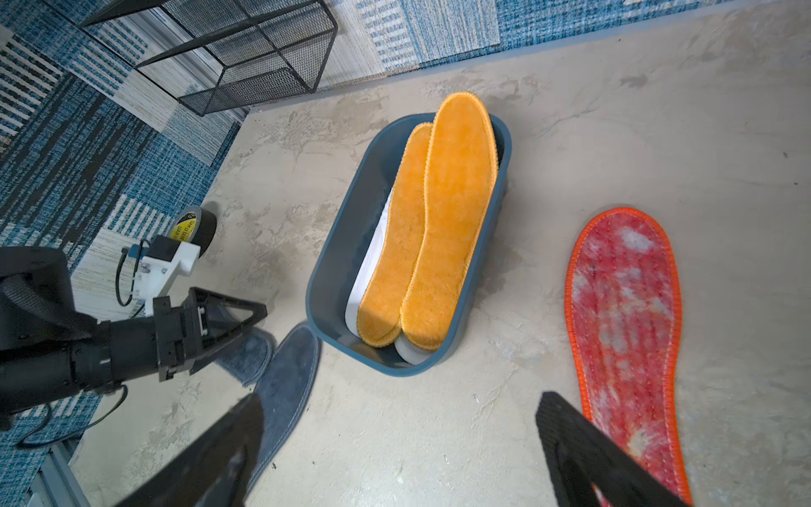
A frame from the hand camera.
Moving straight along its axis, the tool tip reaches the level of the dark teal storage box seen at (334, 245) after 0.222 meters.
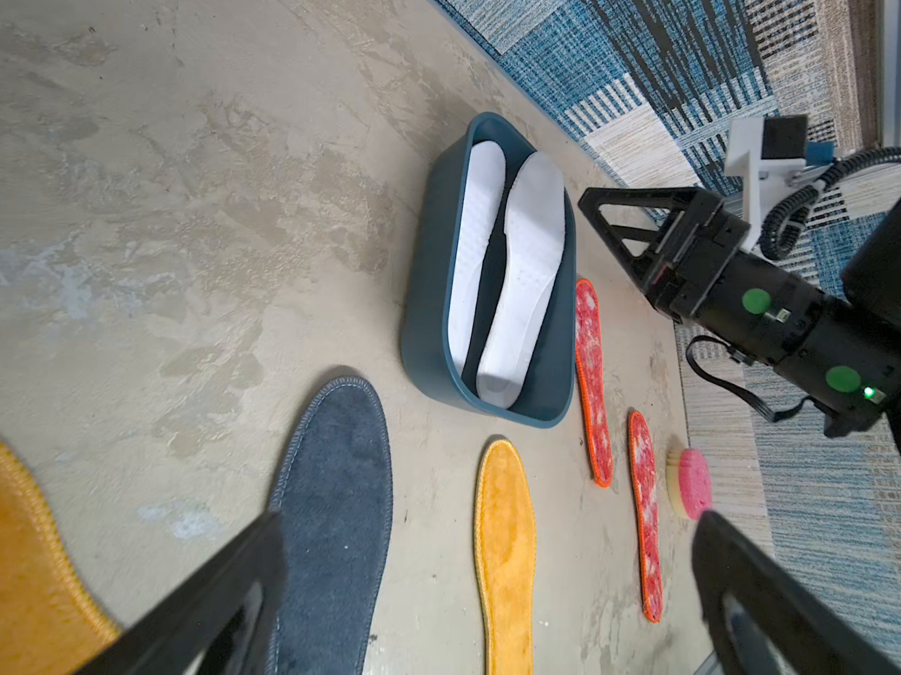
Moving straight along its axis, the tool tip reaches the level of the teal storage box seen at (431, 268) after 0.223 meters.
